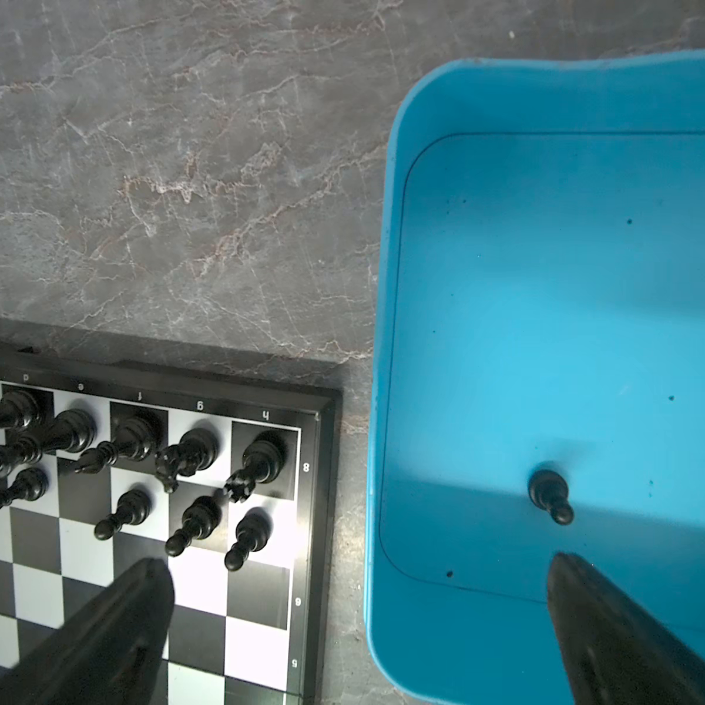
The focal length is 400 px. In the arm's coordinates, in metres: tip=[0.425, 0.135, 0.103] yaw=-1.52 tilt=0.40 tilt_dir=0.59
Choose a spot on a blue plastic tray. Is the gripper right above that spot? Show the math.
Blue plastic tray: pixel (658, 265)
Where the gripper would land: (375, 510)
Error right in the image ≈ 0.100 m
Error up in the image ≈ 0.073 m
Image right, in the arm's axes = (cos(yaw), sin(yaw)) = (cos(-1.52), sin(-1.52)) = (0.051, -0.999)
Image up, in the arm's axes = (-sin(yaw), cos(yaw)) = (0.999, 0.051)
Move = error right * image right + error up * image up = 0.100 * (0.051, -0.999) + 0.073 * (0.999, 0.051) = (0.078, -0.096) m
New position = tip + move = (0.425, 0.135) + (0.078, -0.096) = (0.503, 0.039) m
Distance to move = sqrt(0.078^2 + (-0.096)^2) = 0.124 m
Lined up (within 0.02 m)? 0.124 >= 0.02, so no
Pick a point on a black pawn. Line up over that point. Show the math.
Black pawn: pixel (133, 505)
Where the gripper would land: (375, 510)
Error right in the image ≈ -0.122 m
Error up in the image ≈ -0.029 m
Image right, in the arm's axes = (cos(yaw), sin(yaw)) = (cos(-1.52), sin(-1.52)) = (0.051, -0.999)
Image up, in the arm's axes = (-sin(yaw), cos(yaw)) = (0.999, 0.051)
Move = error right * image right + error up * image up = -0.122 * (0.051, -0.999) + (-0.029) * (0.999, 0.051) = (-0.035, 0.120) m
New position = tip + move = (0.425, 0.135) + (-0.035, 0.120) = (0.390, 0.255) m
Distance to move = sqrt((-0.035)^2 + 0.120^2) = 0.125 m
Lined up to begin with (within 0.02 m)? 0.125 >= 0.02, so no
